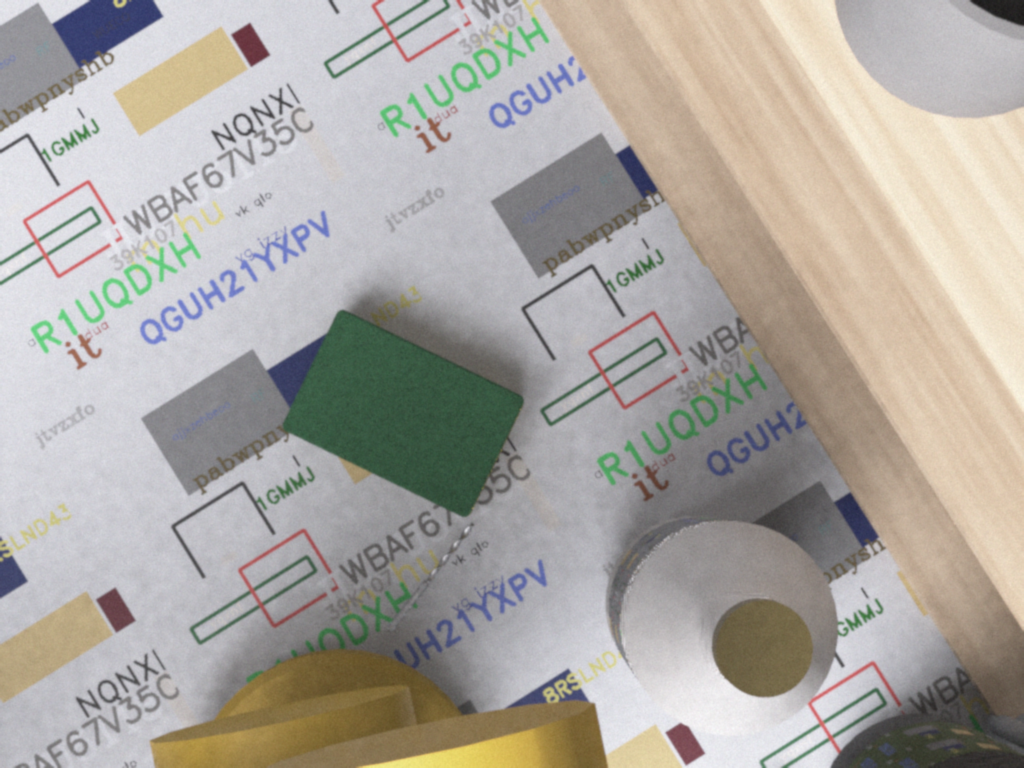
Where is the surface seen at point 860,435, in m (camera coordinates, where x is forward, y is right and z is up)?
(1.059, 0.149, -0.022)

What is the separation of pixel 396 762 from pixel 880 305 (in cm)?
29.5

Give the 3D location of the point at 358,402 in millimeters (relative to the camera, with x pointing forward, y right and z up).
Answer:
(1037, -64, -8)

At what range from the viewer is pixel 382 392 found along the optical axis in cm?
103.8

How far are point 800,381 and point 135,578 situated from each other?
0.298 metres

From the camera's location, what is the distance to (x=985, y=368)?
0.847 metres

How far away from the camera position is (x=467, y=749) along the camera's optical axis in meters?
0.631

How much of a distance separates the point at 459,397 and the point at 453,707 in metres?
0.131

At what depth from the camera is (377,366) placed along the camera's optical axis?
3.405ft

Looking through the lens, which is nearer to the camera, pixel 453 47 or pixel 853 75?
pixel 853 75

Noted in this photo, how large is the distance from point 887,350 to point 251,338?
33.0cm

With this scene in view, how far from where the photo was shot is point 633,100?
1.065 metres

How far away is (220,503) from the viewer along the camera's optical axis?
42.06 inches

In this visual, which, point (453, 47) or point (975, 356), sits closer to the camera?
point (975, 356)

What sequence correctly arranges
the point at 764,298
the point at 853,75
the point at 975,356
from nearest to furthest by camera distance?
the point at 853,75, the point at 975,356, the point at 764,298

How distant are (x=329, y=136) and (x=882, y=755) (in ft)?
1.159

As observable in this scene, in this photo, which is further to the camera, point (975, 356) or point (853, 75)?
point (975, 356)

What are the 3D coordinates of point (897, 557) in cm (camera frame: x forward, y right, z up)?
(105.7, 16.5, -7.4)

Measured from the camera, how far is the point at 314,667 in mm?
1030

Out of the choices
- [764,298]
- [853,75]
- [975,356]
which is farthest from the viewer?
[764,298]

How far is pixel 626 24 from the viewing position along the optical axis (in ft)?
3.499

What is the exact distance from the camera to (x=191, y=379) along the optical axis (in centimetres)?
107.1

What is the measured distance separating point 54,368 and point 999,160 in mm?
544
